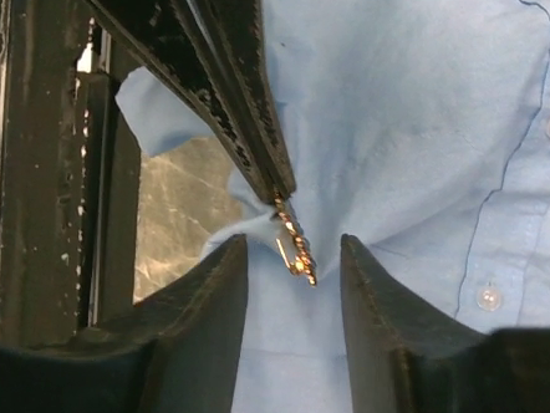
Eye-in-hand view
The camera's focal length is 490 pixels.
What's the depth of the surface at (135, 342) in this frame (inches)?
Approximately 2.9 in.
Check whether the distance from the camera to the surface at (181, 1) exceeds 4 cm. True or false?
true
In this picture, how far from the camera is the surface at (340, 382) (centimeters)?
The depth is 24.9 cm.
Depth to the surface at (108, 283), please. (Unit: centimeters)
32.7 cm or so.
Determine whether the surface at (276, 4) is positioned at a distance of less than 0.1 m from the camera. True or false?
false
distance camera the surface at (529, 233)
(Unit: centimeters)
Somewhere near 21.9 cm.
